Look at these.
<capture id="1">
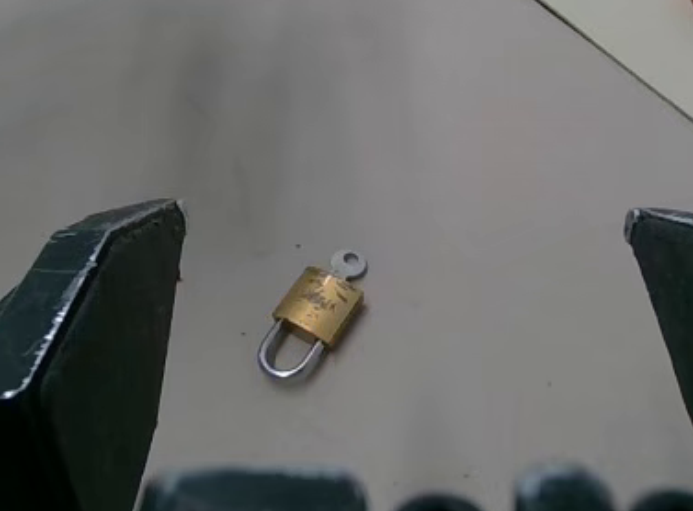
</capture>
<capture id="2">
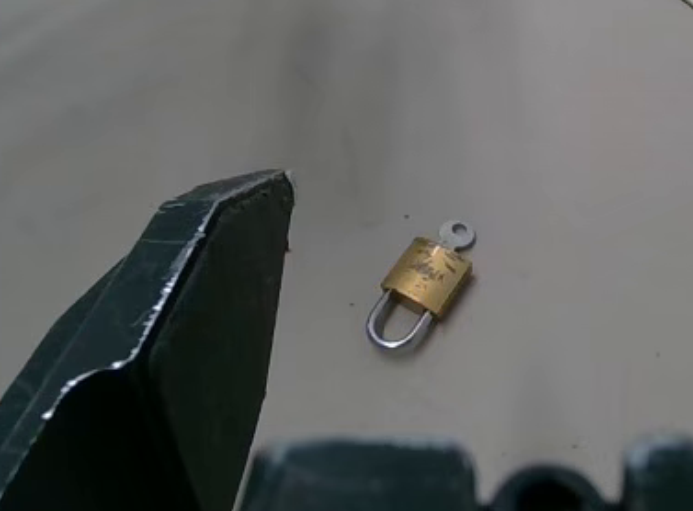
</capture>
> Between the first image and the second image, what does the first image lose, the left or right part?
left
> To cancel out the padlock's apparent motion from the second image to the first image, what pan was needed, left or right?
left
